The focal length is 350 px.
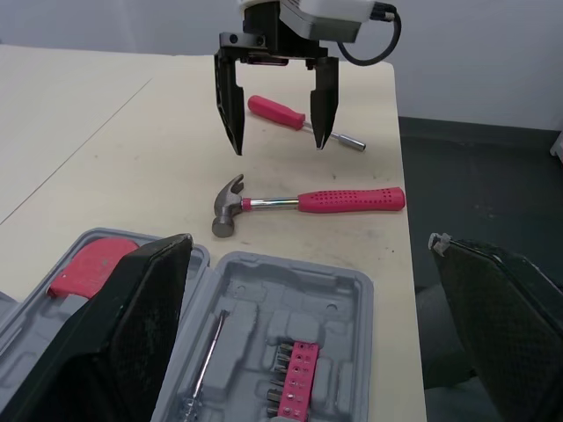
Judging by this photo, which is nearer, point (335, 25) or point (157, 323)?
point (157, 323)

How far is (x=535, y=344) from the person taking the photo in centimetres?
6.1

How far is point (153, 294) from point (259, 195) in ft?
0.928

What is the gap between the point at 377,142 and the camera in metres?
0.409

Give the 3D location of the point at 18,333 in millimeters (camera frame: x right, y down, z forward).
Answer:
(-181, 82, 233)

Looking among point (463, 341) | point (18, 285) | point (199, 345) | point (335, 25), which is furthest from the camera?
point (18, 285)

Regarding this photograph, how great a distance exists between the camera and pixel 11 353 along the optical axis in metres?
0.226

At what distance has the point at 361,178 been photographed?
0.367 metres

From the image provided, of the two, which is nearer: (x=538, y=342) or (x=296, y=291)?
(x=538, y=342)

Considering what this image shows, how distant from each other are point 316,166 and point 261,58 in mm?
151

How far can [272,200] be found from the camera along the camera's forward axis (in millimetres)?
338

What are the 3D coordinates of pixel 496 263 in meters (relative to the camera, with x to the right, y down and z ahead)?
(0.045, 0.011, 0.073)

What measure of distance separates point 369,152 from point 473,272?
333 mm

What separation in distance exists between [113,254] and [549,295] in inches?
11.18

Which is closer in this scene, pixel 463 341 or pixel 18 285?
pixel 463 341

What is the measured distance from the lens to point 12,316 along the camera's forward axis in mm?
237

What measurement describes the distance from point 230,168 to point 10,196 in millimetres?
237

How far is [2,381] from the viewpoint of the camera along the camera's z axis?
0.705ft

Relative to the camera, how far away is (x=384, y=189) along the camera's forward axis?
332 mm

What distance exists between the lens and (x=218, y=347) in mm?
222

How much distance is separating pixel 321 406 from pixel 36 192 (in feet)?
1.186

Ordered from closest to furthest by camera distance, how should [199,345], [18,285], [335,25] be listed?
[335,25]
[199,345]
[18,285]

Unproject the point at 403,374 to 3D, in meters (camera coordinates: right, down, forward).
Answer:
(0.077, 0.105, 0.222)
